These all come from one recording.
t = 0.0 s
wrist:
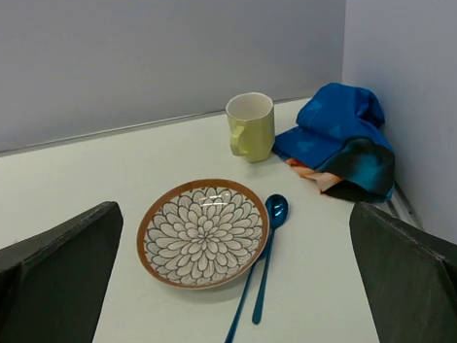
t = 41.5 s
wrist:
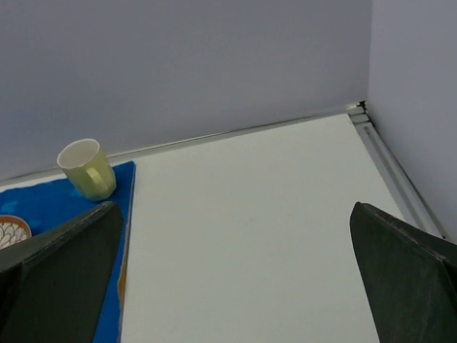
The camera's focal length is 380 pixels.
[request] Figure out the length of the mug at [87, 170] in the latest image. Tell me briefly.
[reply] 12.8 centimeters.
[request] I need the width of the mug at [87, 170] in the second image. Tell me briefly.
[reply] 7.8 centimeters or so.
